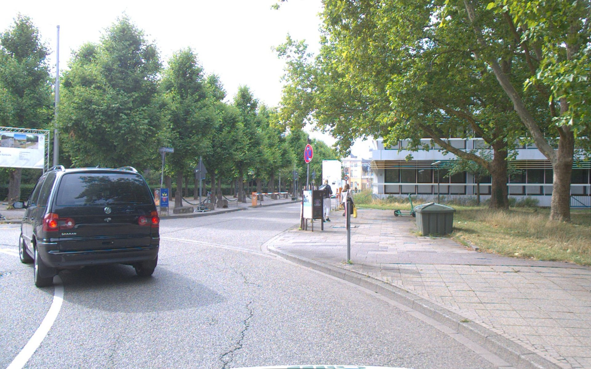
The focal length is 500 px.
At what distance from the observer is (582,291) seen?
21.1 feet

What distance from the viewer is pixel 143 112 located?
25.8m

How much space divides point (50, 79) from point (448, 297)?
2867 centimetres

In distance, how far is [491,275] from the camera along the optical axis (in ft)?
24.7

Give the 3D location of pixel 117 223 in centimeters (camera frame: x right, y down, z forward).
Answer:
(-262, 57, 711)

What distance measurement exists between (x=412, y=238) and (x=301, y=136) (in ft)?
196

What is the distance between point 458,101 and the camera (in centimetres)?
2748

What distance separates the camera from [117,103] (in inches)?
916

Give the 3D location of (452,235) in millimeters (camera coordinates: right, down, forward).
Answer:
(4164, 1404, 13633)

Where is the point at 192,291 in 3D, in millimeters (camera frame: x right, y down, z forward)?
(-1533, 1496, 7083)

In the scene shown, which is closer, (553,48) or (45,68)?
(553,48)

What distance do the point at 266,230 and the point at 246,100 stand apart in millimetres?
30844

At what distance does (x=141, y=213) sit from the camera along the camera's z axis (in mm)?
7234

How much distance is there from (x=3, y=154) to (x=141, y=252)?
748 inches

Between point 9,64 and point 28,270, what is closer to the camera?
point 28,270

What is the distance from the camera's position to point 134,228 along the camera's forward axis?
7185 mm

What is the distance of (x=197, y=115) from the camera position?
31.4 metres

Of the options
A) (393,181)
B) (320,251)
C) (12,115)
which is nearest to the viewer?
(320,251)

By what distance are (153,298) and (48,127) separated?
2469 centimetres

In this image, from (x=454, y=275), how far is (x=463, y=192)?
37.3 m

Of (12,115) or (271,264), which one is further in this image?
(12,115)

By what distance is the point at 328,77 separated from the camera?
24986mm

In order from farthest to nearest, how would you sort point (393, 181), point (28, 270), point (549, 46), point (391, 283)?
point (393, 181)
point (28, 270)
point (549, 46)
point (391, 283)
